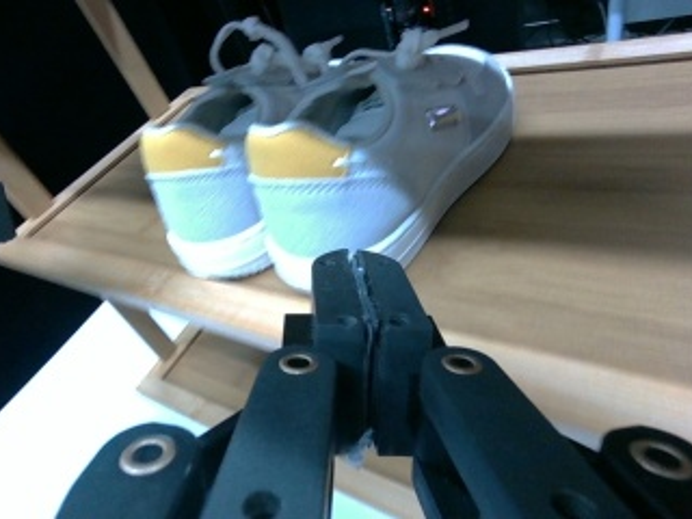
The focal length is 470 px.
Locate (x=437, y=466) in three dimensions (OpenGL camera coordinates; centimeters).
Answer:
(1.4, -3.2, -7.4)

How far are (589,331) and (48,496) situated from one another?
43.6 cm

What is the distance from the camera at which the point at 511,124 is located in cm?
22.6

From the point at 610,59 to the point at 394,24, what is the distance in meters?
1.665

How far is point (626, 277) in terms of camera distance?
158 millimetres

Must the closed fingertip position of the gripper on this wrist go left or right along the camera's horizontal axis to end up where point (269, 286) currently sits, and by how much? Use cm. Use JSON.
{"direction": "left", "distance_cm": 3.3}

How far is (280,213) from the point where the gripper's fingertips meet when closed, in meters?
0.061

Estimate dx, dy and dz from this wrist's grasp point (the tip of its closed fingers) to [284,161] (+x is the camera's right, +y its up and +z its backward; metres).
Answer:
(-0.021, 0.039, -0.041)

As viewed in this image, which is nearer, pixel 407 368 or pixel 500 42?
pixel 407 368

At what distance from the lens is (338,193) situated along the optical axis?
15.7cm

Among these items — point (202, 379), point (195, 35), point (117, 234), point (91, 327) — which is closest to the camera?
point (117, 234)

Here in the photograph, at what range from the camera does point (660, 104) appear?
21.7 centimetres

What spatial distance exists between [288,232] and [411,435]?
101 millimetres

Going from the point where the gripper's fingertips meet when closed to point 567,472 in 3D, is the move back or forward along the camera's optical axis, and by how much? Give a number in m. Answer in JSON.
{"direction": "back", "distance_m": 0.058}

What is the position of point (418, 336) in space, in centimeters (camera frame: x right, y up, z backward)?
(1.1, -1.2, -7.7)

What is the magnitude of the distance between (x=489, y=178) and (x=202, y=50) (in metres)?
1.497

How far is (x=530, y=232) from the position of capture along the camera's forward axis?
0.184m

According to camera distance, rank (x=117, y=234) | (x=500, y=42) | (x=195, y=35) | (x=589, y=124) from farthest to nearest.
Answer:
(x=500, y=42), (x=195, y=35), (x=117, y=234), (x=589, y=124)

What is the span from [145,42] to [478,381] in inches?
64.70

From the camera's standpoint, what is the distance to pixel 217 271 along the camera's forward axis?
0.669 feet

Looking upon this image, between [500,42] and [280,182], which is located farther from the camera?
[500,42]

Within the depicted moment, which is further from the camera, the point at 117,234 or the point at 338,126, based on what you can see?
the point at 117,234

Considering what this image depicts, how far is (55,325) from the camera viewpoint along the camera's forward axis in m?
1.063

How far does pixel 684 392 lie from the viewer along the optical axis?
12.5cm

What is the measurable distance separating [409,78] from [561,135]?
88 mm

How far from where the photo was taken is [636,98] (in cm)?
22.6

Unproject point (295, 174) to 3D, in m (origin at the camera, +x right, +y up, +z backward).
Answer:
(-0.017, 0.028, -0.154)
